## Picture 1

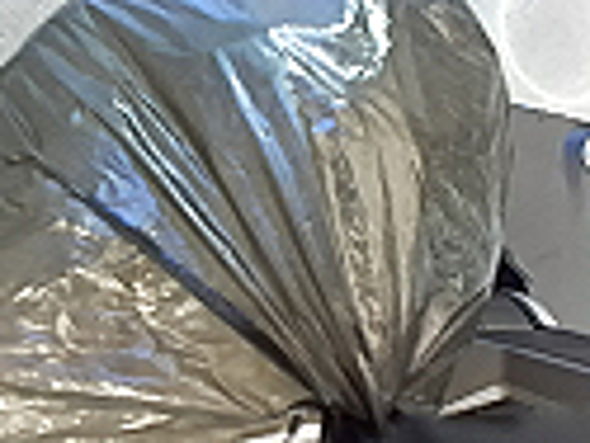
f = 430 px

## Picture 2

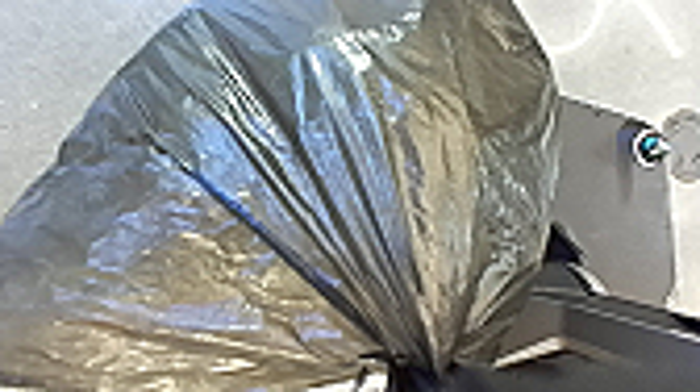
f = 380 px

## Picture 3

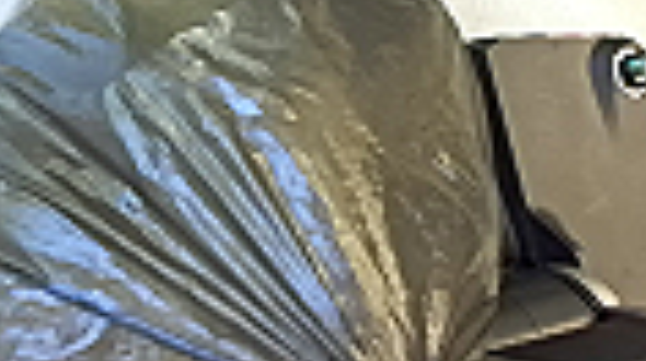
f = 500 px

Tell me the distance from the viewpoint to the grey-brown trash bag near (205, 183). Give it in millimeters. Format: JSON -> {"estimate_mm": 135}
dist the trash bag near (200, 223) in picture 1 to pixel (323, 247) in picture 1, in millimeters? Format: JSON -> {"estimate_mm": 37}
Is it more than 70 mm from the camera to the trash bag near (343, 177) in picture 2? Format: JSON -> {"estimate": true}
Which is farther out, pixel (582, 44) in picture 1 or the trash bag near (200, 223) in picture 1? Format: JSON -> {"estimate": "pixel (582, 44) in picture 1"}
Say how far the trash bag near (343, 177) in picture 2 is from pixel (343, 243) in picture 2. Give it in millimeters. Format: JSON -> {"estimate_mm": 23}
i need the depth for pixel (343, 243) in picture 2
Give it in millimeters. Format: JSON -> {"estimate_mm": 126}
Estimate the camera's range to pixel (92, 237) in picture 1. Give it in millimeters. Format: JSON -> {"estimate_mm": 130}
